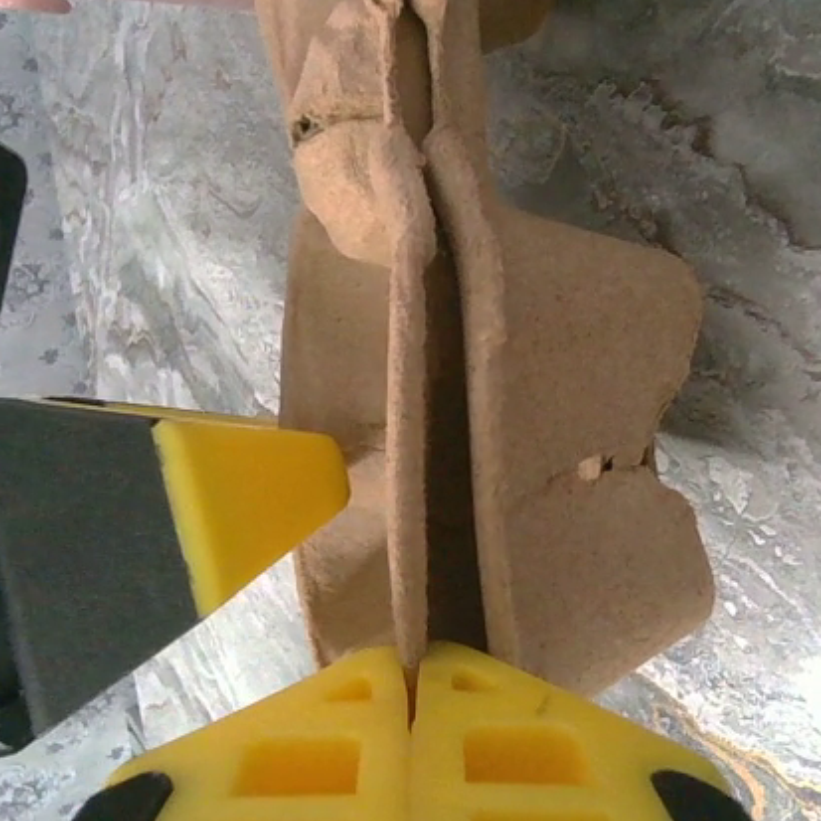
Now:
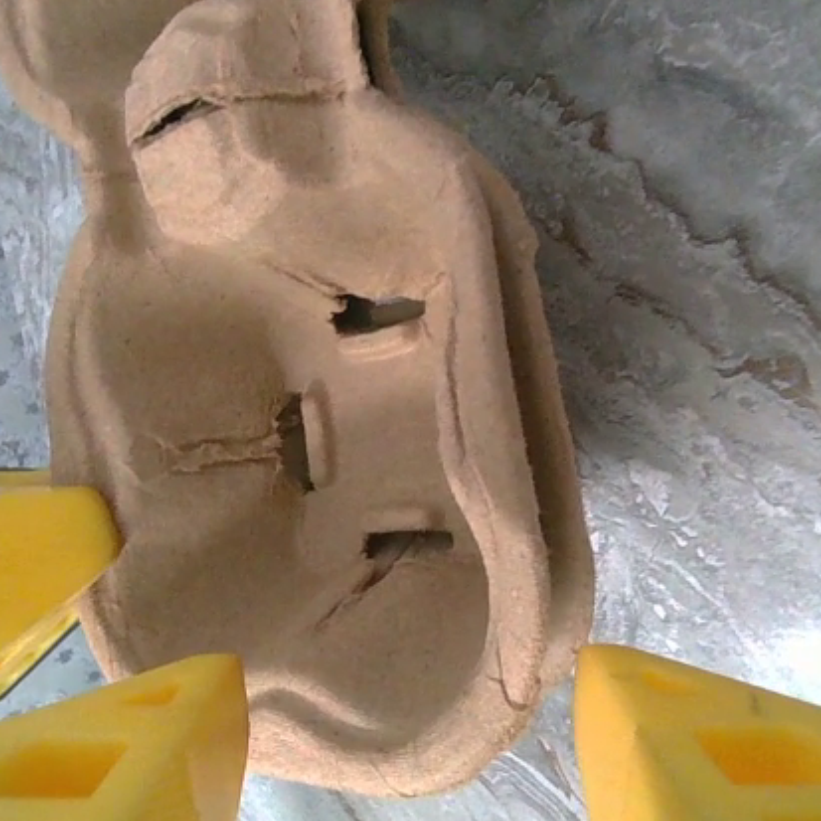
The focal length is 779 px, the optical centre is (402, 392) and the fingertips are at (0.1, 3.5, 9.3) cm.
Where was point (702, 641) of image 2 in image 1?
[773, 639]
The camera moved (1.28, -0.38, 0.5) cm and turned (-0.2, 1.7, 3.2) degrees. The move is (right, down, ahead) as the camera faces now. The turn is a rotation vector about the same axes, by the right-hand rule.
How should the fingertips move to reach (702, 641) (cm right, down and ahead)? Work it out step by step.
Match in image 1: (773, 639)
Lens distortion: small
Without the rotation = (773, 639) rotated by (0.2, -1.7, -3.2) degrees = (758, 613)
Parallax in x = 758 - 702 = 56 px
Pixels from centre = 758 - 402 = 356 px
Depth = (focal length * move right - pixels from centre * move ahead) / parallax = (779 * 1.28 - 356 * 0.5) / 56 = (997.12 - 178) / 56 = 819.12 / 56 = 14.6 cm
Right of the camera = (x - centre x) * depth / focal length = (702 - 402) * 14.6 / 779 = 5.6 cm
Down from the camera = (y - centre y) * depth / focal length = (641 - 392) * 14.6 / 779 = 4.7 cm
Offset = (right, down, depth) - fingertips = (5.6, 4.7, 14.6) - (0.1, 3.5, 9.3) = (5.5, 1.2, 5.3) cm
If I closed now, would that point be between the fingertips? no
